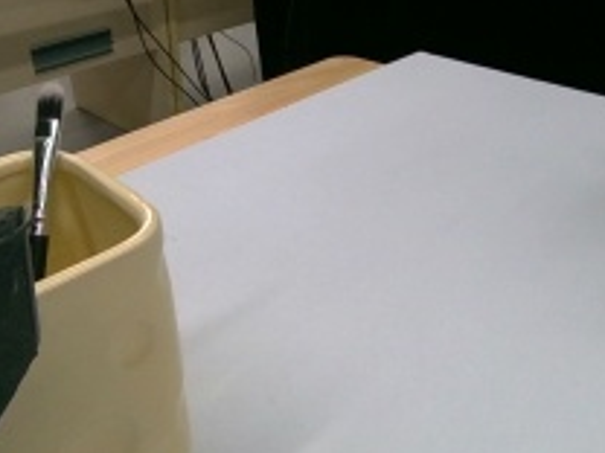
Q: What distance is the spot at pixel (545, 100) from the camera at? Give it in centimeters. Just the number.
A: 53.4
Q: I want to know how far the spot at pixel (53, 320) is from the camera. Give it in centimeters. Just the number.
A: 15.7
Q: depth check: the spot at pixel (251, 248) vs the spot at pixel (327, 132), which is farther
A: spot at pixel (327, 132)
Q: From this vantage point, how far off is the spot at pixel (490, 407)? Give it in centimeters. Just the number.
A: 26.3
